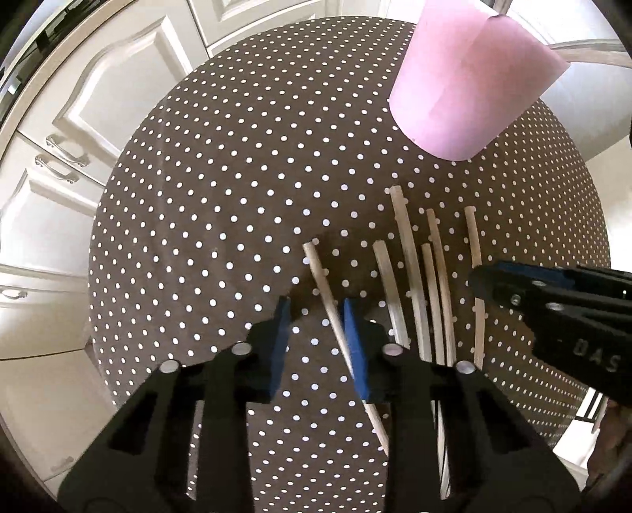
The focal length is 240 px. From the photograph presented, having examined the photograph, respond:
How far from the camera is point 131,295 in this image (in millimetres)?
101

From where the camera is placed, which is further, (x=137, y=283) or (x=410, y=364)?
(x=137, y=283)

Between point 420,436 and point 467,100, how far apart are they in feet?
0.395

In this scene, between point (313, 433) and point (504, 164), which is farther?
point (504, 164)

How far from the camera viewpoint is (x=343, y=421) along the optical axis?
9.2cm

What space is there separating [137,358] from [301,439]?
96 mm

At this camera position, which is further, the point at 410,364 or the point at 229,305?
the point at 229,305

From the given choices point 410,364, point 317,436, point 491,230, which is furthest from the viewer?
point 491,230

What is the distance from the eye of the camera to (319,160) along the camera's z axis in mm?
115

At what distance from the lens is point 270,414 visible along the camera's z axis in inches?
3.64

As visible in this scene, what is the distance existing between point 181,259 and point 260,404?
0.079 m

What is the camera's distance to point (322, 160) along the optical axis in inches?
4.53

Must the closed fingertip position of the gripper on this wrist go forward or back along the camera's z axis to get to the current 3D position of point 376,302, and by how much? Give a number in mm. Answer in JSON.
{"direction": "back", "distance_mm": 27}

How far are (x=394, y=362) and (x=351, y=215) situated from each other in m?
0.066

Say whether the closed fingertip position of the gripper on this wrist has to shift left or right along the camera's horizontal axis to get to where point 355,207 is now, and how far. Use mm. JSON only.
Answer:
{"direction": "right", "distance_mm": 18}

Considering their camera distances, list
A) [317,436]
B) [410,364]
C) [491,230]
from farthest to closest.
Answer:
[491,230], [317,436], [410,364]

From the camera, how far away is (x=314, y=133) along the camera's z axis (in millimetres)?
118

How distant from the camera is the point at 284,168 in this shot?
4.49 inches

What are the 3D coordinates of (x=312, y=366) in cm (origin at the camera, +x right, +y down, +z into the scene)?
(-0.2, 5.4, 9.8)

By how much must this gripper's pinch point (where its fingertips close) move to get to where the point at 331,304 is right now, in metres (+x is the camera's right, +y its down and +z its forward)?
(0.006, -0.009, -0.029)

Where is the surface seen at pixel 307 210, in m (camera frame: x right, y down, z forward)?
(-0.004, -0.015, 0.111)

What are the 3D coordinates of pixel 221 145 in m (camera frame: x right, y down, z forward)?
(-0.051, -0.053, 0.117)

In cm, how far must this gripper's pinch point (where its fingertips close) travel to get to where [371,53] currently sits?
17.7

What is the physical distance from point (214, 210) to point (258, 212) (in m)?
0.022

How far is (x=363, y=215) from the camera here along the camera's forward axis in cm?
11.0

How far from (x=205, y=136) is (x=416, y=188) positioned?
117 millimetres

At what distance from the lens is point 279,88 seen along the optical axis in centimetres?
12.4
